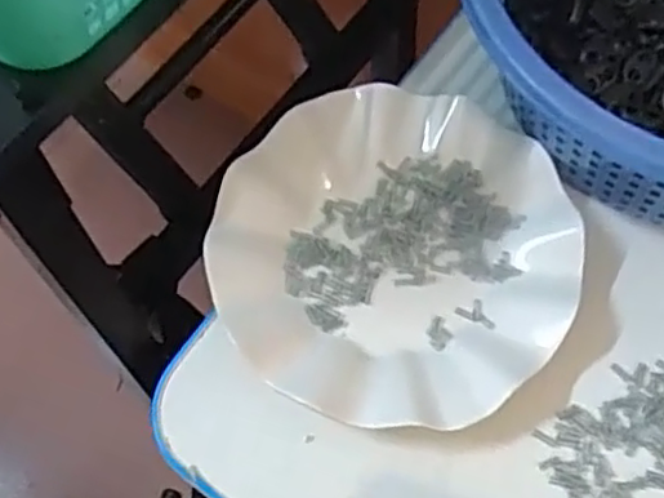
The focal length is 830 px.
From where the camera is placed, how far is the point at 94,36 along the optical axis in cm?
36.7

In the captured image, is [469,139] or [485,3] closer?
[485,3]

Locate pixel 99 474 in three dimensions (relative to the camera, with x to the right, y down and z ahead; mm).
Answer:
(-375, 364, 1347)

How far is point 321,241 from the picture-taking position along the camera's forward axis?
0.436 meters

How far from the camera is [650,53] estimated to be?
413mm

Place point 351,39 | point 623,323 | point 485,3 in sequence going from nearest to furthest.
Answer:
1. point 485,3
2. point 623,323
3. point 351,39

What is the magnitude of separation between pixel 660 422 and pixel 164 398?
238 mm

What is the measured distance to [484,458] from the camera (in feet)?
1.272

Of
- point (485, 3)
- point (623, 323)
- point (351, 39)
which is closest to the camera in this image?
point (485, 3)

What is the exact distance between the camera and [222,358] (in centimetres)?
41.3

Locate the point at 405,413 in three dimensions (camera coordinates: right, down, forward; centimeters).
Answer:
(3.3, 7.5, 37.9)

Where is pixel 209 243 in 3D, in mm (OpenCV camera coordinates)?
(-62, -3, 422)

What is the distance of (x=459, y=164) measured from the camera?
0.449 m

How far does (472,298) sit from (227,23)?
0.282m

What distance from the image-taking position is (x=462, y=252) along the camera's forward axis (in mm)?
432

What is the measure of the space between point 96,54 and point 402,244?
0.580ft

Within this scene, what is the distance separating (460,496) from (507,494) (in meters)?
0.021

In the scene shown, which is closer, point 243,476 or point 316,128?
point 243,476

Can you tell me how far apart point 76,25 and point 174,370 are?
0.169m

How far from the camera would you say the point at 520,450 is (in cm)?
38.9

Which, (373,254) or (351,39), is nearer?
(373,254)

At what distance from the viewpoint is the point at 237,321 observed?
40.7 cm

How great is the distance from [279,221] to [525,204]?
12.9 centimetres
